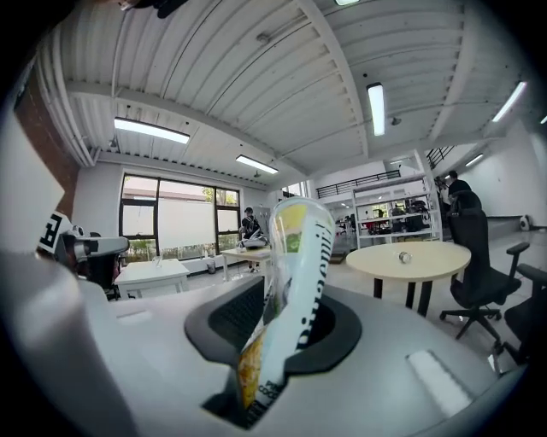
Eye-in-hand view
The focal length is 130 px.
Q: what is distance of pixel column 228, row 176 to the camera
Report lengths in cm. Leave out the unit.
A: 374.8
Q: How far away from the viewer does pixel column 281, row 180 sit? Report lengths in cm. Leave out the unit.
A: 463.4
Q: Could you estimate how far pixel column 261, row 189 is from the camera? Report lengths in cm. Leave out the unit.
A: 485.0
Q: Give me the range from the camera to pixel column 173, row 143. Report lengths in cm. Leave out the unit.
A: 192.3
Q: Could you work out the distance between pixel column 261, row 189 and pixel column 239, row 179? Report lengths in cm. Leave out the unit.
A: 101.2
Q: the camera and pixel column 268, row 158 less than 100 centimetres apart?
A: Nope
